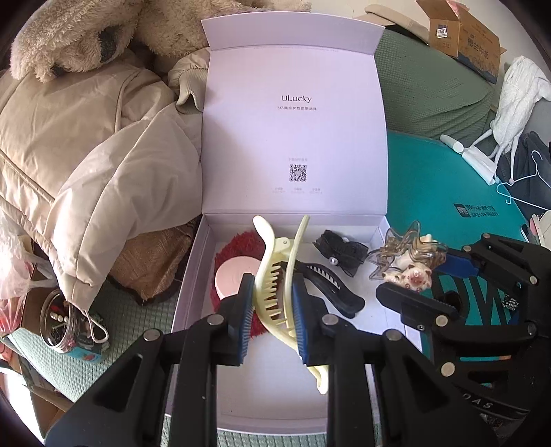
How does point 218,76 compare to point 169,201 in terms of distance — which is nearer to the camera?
point 169,201

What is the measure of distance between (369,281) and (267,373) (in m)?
0.162

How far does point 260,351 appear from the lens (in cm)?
19.1

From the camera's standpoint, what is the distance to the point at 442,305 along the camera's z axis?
79mm

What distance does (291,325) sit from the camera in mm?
107

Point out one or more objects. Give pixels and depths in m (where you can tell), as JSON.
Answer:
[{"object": "beige puffer jacket", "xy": [86, 154]}, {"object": "teal inflated board", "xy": [447, 192], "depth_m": 0.350}, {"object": "open white box", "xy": [193, 275], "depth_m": 0.210}, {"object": "black bow clip", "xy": [340, 250], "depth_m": 0.245}, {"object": "red fluffy scrunchie", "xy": [238, 244], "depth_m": 0.223}, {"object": "pink round jar", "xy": [234, 276], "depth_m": 0.182}]

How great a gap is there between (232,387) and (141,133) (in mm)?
262

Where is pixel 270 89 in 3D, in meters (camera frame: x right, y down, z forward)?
(-0.002, -0.158, 0.220)

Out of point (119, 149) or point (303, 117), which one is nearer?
point (119, 149)

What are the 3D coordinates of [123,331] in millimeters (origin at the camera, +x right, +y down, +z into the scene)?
(-190, 139, 194)

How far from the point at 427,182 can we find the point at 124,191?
515 millimetres

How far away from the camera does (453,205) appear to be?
0.322 metres

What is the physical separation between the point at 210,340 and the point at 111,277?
0.250 meters

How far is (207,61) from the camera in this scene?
214 millimetres

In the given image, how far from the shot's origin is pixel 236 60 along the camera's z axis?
21.5 centimetres

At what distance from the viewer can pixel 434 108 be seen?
486 millimetres

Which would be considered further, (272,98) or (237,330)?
(272,98)

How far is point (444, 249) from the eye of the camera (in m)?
0.108
